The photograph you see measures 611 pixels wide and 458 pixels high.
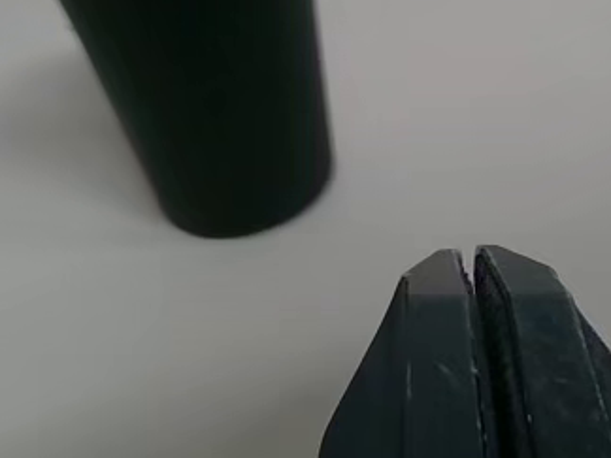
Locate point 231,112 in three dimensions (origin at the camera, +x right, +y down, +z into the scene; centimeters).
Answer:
(-1.8, -3.0, 19.4)

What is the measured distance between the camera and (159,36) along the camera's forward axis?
0.585 ft

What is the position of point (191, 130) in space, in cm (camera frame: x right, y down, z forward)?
(-2.9, -2.6, 19.9)

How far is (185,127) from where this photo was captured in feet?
0.651

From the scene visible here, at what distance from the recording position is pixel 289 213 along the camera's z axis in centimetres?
22.3

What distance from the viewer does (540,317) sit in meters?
0.073

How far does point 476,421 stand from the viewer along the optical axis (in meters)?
0.063

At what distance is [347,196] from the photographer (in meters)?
0.226

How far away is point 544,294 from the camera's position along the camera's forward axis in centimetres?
7.6

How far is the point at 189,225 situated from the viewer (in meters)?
0.225

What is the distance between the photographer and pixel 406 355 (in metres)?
0.070

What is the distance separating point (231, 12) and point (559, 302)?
12.3cm

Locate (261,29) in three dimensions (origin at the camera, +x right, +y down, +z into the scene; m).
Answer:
(-0.010, -0.049, 0.181)
